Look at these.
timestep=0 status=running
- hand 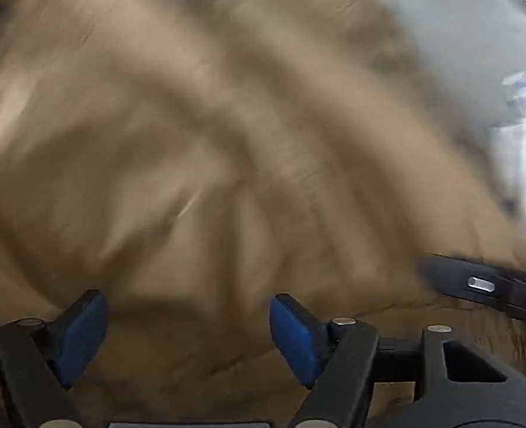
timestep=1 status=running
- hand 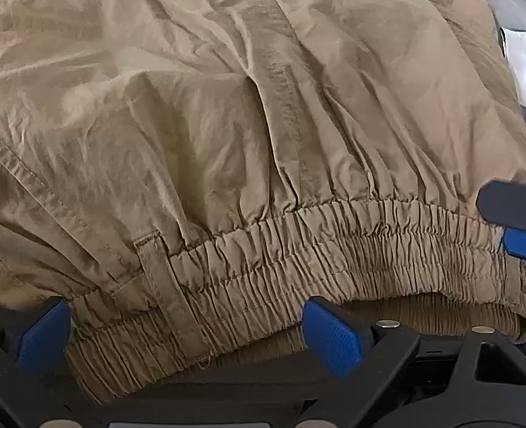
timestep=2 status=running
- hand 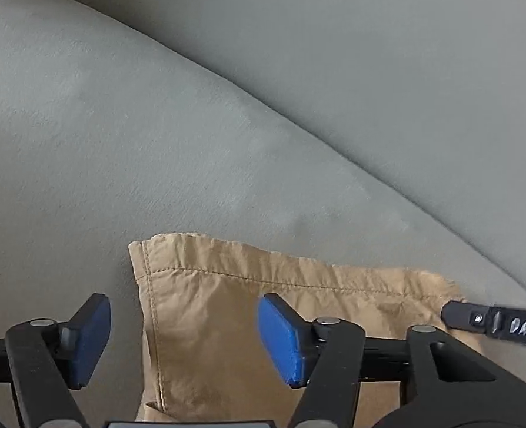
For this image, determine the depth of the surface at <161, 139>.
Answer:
~26.8 centimeters
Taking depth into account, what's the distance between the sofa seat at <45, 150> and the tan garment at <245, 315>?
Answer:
~13.9 centimeters
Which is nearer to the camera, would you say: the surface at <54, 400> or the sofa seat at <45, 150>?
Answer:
the surface at <54, 400>
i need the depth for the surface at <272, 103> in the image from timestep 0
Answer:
~23.0 centimeters
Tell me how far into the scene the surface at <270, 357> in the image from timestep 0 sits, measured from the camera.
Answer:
~14.2 centimeters
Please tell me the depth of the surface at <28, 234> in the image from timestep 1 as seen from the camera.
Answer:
~15.8 centimeters
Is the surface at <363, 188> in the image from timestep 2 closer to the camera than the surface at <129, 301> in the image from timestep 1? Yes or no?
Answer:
no
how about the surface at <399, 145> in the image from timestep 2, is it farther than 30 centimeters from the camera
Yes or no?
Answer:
yes
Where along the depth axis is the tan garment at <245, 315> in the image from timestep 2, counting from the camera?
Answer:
~20.7 centimeters
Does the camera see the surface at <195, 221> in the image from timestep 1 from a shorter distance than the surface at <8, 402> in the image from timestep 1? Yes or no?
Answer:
no
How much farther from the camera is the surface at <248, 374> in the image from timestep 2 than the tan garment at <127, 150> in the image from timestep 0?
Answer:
2.8 centimeters
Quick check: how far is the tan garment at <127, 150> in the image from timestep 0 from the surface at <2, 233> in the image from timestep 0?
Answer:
~5.8 centimeters
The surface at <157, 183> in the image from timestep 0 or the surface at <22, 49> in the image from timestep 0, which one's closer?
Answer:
the surface at <157, 183> in the image from timestep 0
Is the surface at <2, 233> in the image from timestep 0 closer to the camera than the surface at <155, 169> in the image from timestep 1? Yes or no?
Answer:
yes
